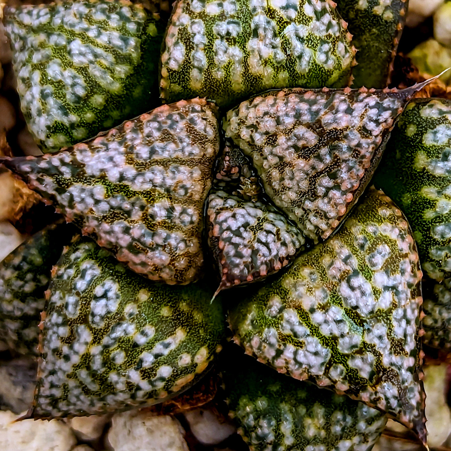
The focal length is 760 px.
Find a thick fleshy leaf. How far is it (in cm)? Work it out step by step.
Pixel: (348, 313)
Edge pixels: (343, 391), (371, 189)
Size in the image = √((371 - 343)² + (391 - 189)²) = 204 px
Real size ≈ 1.8 cm
Depth = focal length × real size / size in the image = 760 × 1.8 / 204 = 6.7 cm
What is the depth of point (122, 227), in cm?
6.4
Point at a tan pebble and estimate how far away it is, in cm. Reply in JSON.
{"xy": [208, 426], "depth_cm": 8.2}
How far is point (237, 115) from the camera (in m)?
0.067
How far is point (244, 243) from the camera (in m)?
0.064
